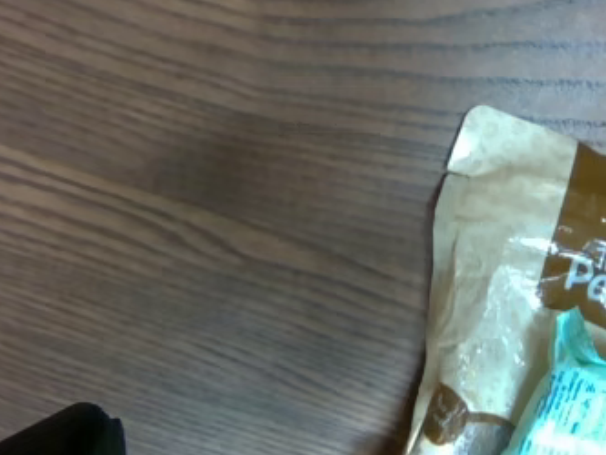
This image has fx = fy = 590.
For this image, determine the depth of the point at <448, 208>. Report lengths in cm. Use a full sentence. The point at <448, 208> has a depth from the camera of 21.5 centimetres.
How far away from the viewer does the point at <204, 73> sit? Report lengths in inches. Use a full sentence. Along the camera's viewing axis, the point at <204, 73> is 9.1 inches out.
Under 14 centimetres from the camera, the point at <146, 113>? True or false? False
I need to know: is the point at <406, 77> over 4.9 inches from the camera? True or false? True
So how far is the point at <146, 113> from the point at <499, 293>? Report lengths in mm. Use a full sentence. The distance separating the point at <146, 113> and the point at <499, 293> is roughly 149 millimetres.
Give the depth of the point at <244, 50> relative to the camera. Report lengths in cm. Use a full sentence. The depth of the point at <244, 50> is 22.7 centimetres.
